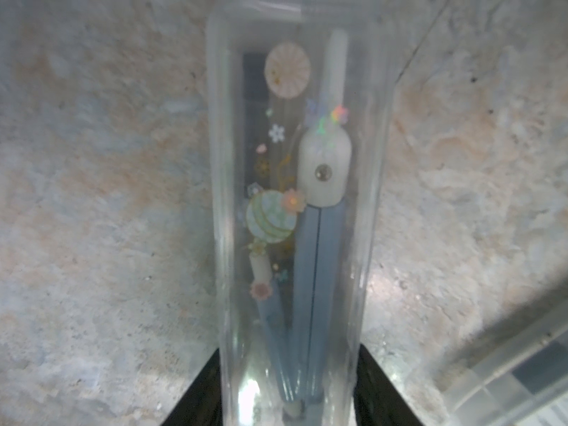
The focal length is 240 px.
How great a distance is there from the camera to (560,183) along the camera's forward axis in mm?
75

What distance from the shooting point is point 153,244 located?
0.084m

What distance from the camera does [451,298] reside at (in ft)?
0.280

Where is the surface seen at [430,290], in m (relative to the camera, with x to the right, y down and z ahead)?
(0.053, 0.026, 0.085)

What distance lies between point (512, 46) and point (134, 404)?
7.14 inches

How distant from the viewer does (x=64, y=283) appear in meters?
0.090

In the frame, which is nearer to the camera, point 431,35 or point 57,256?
point 431,35

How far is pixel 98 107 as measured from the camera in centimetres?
7.5

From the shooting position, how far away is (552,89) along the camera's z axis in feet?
0.225

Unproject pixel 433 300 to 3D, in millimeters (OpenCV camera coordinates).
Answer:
(55, 30, 86)

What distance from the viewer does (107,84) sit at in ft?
0.239

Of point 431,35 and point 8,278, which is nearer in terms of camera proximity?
point 431,35

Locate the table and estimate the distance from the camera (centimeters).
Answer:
(82, 220), 8.3 centimeters

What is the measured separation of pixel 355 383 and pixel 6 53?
0.143 metres

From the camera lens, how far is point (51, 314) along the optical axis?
93 millimetres

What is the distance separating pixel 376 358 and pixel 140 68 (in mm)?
123

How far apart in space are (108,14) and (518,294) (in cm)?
15.7

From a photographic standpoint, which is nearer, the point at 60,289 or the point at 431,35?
the point at 431,35
